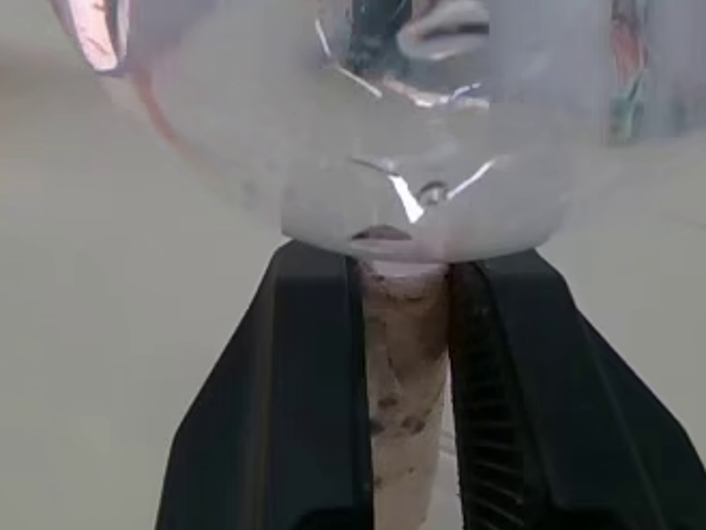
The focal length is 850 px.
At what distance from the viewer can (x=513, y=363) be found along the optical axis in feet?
0.228

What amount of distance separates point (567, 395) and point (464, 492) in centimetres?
1.7

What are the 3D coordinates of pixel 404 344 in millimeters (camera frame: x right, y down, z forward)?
(5, 8, 85)

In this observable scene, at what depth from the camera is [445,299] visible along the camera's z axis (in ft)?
0.277

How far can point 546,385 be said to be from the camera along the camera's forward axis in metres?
0.068

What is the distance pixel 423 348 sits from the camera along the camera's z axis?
86mm

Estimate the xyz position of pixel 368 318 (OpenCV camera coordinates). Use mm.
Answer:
(1, 5, 83)

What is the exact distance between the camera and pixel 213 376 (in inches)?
2.78

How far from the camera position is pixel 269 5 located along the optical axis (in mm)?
82

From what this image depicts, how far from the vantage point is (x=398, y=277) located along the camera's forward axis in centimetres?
8.2

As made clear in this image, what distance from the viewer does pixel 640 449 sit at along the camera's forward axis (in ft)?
0.217

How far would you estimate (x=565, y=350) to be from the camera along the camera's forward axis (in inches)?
2.80

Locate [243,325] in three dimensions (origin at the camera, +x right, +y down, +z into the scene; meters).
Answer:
(-0.010, 0.005, 0.076)
